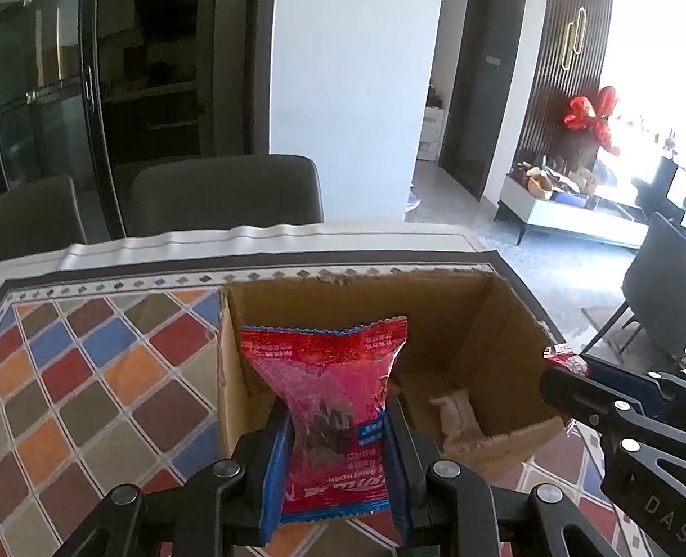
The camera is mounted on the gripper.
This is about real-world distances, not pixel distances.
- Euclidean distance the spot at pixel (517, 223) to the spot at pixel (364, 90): 176 cm
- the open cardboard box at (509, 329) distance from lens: 27 cm
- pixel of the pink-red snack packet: (327, 383)
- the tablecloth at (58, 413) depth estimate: 27 cm
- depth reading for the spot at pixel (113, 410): 29 cm
